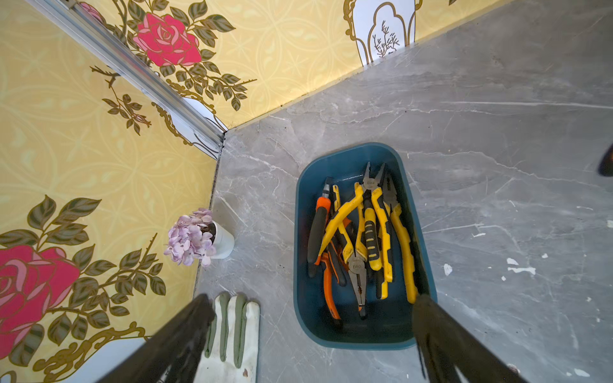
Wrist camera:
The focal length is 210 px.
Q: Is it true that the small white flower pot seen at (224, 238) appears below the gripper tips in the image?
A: No.
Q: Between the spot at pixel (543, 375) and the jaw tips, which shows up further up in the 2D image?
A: In the 2D image, the jaw tips appear further up.
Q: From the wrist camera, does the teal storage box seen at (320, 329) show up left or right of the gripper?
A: Hmm, right.
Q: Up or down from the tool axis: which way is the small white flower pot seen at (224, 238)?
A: Go down.
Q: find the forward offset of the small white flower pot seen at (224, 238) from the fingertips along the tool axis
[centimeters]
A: 26.8 centimeters more.
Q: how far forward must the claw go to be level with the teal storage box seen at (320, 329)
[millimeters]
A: Approx. 99 millimeters.
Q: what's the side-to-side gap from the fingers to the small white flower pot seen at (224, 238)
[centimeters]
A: 16.4 centimeters to the left, roughly.
